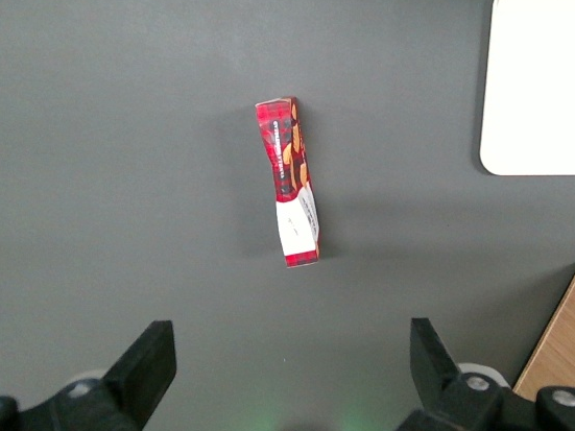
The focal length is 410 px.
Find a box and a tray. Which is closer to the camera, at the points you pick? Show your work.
Box: pixel (290, 182), depth ≈ 49.1 cm
Tray: pixel (566, 72), depth ≈ 55.8 cm
Compare the depths: 49.1 < 55.8
Closer: box
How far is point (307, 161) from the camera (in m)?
0.579
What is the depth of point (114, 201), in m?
0.588
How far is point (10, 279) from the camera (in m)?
0.612
